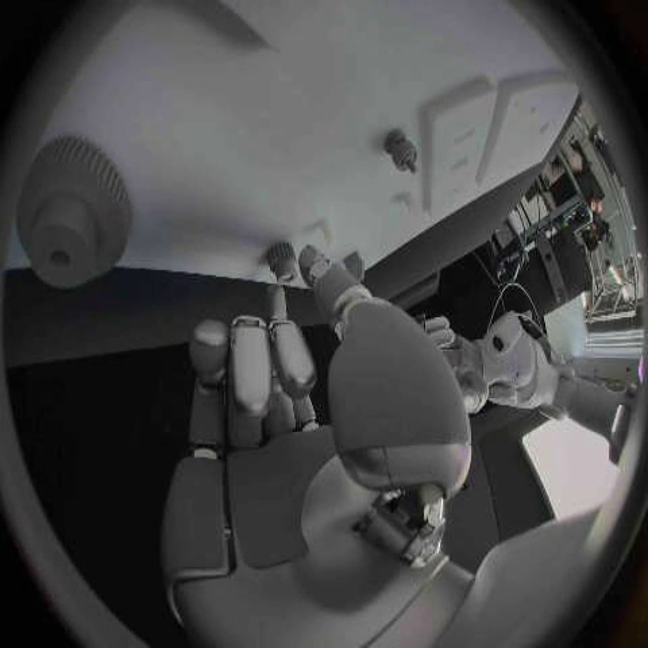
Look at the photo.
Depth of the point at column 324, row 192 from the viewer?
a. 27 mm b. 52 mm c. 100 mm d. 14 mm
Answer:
c
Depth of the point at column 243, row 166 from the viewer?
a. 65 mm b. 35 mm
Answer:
a
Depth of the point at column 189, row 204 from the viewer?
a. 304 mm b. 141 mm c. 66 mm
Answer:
c
